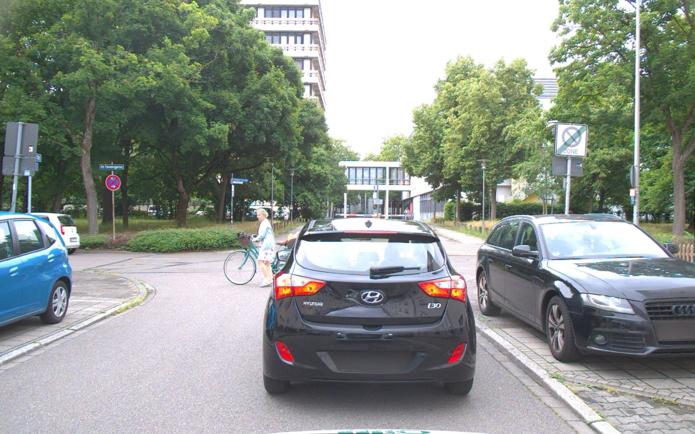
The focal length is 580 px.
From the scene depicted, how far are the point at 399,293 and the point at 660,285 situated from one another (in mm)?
2626

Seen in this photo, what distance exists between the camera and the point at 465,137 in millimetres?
43626

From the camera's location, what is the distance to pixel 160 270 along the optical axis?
1584 centimetres

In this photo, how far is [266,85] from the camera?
2861 centimetres

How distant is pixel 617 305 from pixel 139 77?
2297 centimetres

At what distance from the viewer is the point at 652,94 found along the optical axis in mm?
26502

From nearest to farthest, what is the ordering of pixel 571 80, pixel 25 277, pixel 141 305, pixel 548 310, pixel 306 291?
1. pixel 306 291
2. pixel 548 310
3. pixel 25 277
4. pixel 141 305
5. pixel 571 80

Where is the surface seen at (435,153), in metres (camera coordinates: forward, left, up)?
(47.73, -6.71, 4.65)

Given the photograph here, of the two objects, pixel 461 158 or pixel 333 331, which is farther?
pixel 461 158

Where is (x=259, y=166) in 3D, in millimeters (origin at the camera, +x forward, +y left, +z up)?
(42506, 6802, 3268)

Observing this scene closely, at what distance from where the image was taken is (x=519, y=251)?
706 cm

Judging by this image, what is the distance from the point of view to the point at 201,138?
26291 millimetres

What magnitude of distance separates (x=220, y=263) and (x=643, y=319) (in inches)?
572

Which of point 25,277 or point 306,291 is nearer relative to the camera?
point 306,291

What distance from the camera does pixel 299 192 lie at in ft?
186

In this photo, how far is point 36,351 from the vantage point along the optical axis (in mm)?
6938

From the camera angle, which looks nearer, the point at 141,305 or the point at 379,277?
the point at 379,277

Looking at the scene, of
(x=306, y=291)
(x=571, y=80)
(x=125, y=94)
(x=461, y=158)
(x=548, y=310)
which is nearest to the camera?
(x=306, y=291)

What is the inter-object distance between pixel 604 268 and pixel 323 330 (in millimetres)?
3142

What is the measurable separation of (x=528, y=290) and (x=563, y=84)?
20.7 m

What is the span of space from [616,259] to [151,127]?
2611 cm

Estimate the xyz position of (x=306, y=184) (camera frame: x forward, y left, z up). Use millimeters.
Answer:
(56919, 4550, 2634)

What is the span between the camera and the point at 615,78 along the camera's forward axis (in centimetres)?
2334
